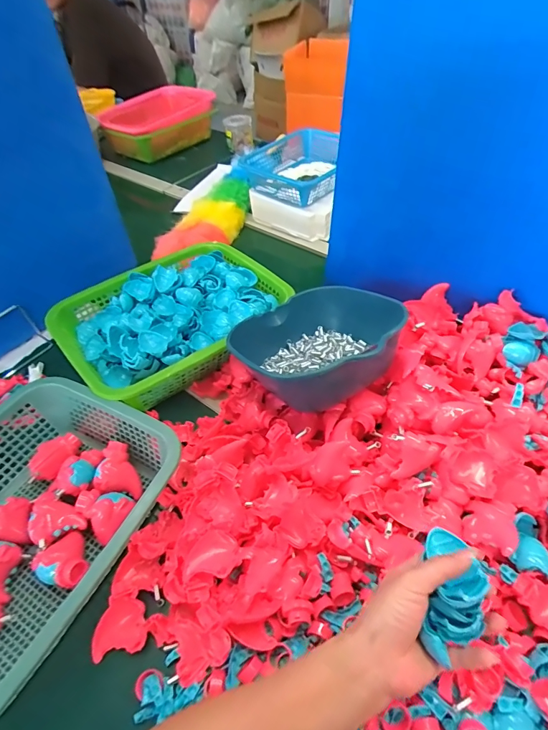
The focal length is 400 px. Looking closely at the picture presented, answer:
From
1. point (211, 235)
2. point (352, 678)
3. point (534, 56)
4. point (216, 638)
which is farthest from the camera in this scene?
point (211, 235)

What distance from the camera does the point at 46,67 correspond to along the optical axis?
0.530 m

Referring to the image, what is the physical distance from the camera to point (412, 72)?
0.506 meters

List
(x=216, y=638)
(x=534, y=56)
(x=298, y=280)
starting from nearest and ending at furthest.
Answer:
(x=216, y=638)
(x=534, y=56)
(x=298, y=280)

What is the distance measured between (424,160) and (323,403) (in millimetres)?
370

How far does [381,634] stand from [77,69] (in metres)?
2.177

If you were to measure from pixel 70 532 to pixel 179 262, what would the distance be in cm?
47.6

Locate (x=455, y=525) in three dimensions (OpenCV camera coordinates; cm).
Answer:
(20.0, 17.7, 44.1)

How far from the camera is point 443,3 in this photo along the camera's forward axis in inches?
17.87

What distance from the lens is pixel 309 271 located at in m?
1.068

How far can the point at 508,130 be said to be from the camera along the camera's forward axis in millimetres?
501

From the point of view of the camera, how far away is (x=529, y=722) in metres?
0.353

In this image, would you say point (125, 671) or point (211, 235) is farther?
point (211, 235)

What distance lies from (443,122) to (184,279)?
451 mm

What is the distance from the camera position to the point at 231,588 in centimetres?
43.3

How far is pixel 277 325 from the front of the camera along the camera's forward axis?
1.981 ft

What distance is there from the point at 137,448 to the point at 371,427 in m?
0.310

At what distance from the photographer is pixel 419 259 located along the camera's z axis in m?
0.624

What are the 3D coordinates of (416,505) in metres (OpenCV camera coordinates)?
(0.162, 0.159, 0.454)

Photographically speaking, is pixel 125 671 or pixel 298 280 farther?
pixel 298 280

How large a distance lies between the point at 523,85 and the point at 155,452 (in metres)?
0.632

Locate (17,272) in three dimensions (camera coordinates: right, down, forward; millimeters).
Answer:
(-422, -153, 659)

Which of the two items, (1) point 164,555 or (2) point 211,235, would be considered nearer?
(1) point 164,555
